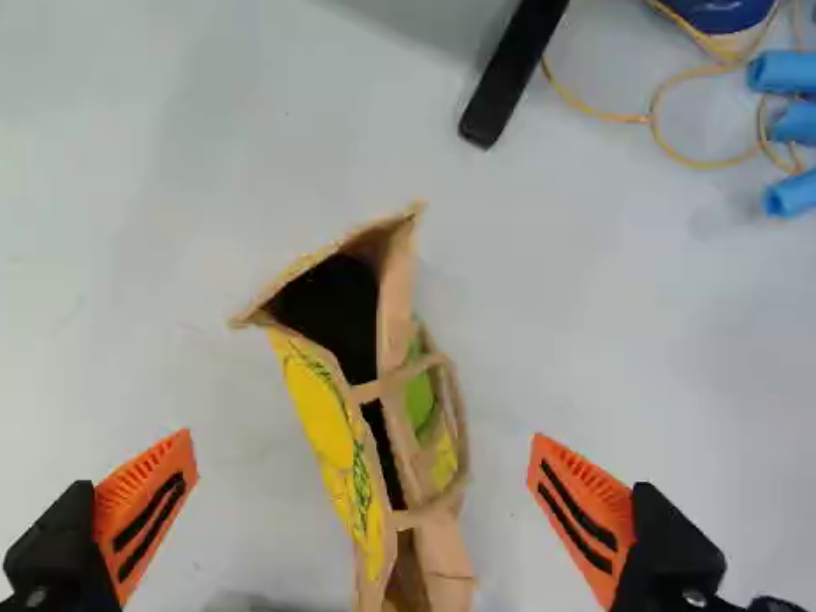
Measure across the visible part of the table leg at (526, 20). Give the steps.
Real span: about 6.7 cm
Edge pixels: (512, 13), (552, 34)
Apparent span = sqrt((552 - 512)^2 + (34 - 13)^2) = 45 px
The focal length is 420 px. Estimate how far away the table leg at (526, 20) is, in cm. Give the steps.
Distance = focal length * real span / apparent span = 420 * 6.7 / 45 = 62.5 cm
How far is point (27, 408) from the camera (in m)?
0.689
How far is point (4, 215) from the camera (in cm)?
66.8
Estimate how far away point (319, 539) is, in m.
0.729
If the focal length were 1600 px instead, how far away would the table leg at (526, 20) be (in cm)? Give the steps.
Distance = focal length * real span / apparent span = 1600 * 6.7 / 45 = 238.2 cm
